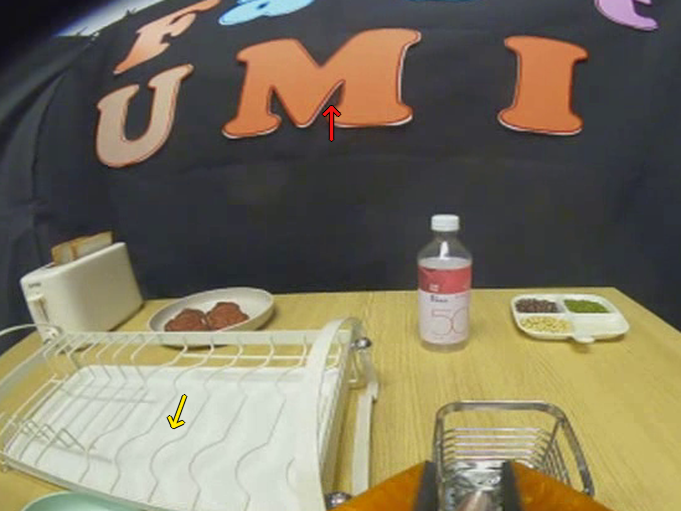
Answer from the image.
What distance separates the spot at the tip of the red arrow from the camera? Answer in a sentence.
Measured from the camera, the spot at the tip of the red arrow is 26.7 inches away.

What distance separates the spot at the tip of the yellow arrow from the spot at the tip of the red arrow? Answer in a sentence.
The actual distance between the spot at the tip of the yellow arrow and the spot at the tip of the red arrow is close to 23.5 inches.

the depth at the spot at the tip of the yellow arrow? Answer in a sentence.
The spot at the tip of the yellow arrow is at a depth of 14.4 inches.

